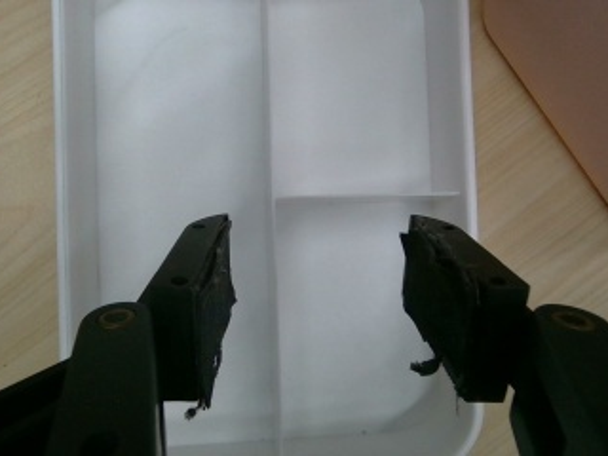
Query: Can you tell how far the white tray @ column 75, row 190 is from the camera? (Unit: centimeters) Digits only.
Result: 15.6
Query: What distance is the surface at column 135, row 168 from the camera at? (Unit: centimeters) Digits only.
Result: 17.6
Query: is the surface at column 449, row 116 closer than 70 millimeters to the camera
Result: Nope.
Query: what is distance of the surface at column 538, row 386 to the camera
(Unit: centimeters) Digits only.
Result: 6.8
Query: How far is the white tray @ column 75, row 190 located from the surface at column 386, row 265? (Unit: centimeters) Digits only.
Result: 13.4
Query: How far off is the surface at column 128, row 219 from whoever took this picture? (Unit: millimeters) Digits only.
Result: 175
